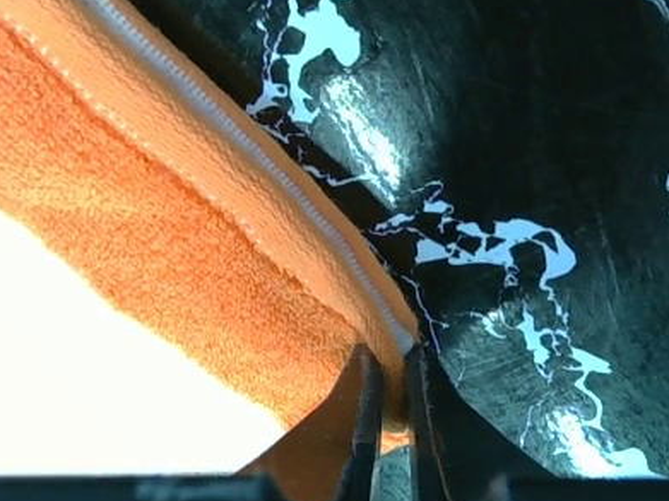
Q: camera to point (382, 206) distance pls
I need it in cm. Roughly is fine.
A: 13 cm.
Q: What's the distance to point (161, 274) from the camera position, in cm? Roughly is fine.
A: 14 cm.
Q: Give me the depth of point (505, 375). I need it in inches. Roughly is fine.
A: 6 in.
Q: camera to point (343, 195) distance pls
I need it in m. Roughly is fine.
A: 0.13 m.
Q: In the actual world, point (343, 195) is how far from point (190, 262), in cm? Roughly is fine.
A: 3 cm.
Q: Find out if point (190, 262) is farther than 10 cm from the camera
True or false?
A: True.
